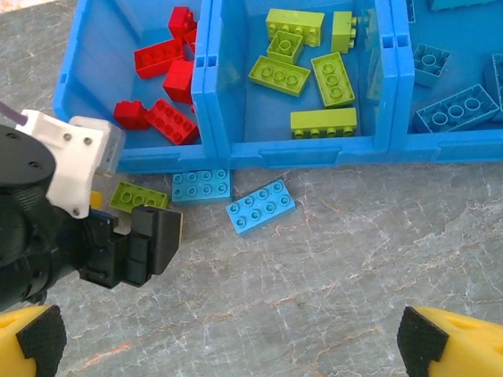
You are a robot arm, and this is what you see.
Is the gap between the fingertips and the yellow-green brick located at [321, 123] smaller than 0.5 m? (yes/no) yes
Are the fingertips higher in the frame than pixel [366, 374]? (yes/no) yes
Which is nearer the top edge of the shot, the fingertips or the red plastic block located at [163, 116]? the red plastic block located at [163, 116]
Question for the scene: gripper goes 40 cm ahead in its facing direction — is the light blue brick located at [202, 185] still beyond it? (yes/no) no
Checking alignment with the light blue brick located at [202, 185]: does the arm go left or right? left
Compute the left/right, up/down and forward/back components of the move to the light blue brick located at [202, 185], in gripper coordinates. left by 2.9 cm; down by 8.4 cm; forward by 26.7 cm
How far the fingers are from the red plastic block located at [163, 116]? around 34.5 cm
